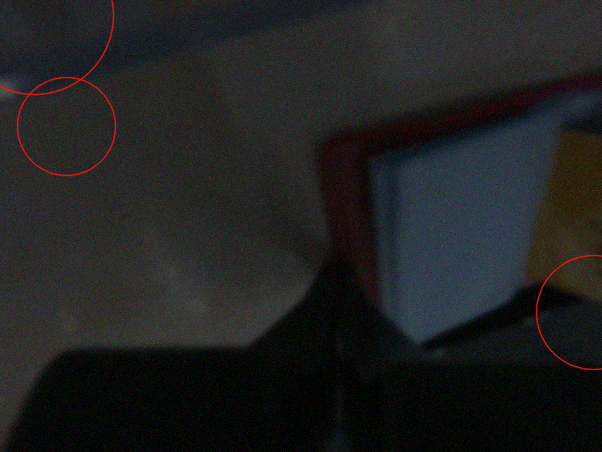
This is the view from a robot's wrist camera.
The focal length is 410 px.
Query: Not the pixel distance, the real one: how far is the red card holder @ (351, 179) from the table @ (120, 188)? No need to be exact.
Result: 61 mm
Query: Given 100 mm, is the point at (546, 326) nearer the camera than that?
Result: No
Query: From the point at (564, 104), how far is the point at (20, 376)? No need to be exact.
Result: 200 mm
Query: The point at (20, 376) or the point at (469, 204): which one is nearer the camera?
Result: The point at (469, 204)
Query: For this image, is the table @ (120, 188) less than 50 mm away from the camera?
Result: No
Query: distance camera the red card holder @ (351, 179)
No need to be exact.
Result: 116 mm
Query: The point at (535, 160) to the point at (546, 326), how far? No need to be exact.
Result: 158 mm
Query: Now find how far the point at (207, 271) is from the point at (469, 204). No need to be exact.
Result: 86 mm
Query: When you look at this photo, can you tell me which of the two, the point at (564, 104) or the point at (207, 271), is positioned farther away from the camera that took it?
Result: The point at (207, 271)
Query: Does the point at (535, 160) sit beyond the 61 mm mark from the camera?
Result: Yes
